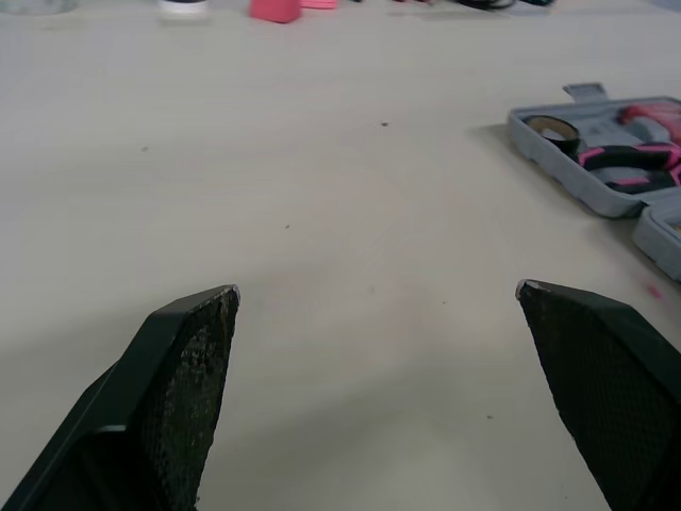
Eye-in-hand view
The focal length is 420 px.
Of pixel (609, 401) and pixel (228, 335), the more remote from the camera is pixel (228, 335).
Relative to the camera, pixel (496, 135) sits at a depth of 303 mm.
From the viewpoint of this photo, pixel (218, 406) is 88 mm away.
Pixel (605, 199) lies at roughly 243 mm from the camera.
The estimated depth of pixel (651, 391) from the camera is 60 mm.
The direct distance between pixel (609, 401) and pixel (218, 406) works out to 74 mm.
